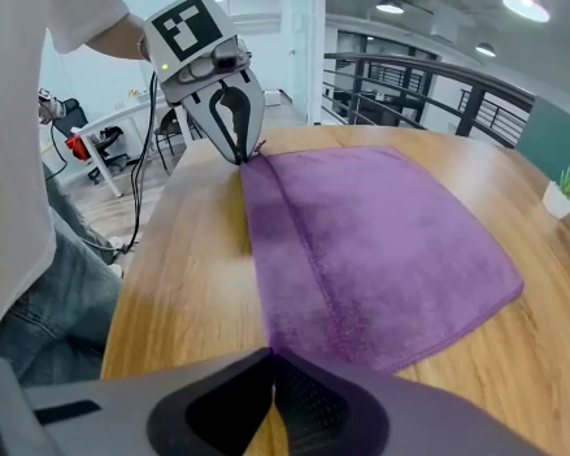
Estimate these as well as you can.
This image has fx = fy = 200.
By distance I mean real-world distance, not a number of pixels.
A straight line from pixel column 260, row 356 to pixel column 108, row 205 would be 231.9 cm long.
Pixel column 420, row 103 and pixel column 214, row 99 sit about 623.7 cm from each other.
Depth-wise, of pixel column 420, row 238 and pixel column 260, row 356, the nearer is pixel column 260, row 356.
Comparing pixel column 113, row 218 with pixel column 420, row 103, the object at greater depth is pixel column 420, row 103.
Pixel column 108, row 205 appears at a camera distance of 156.4 cm.
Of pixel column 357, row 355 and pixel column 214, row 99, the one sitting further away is pixel column 214, row 99.
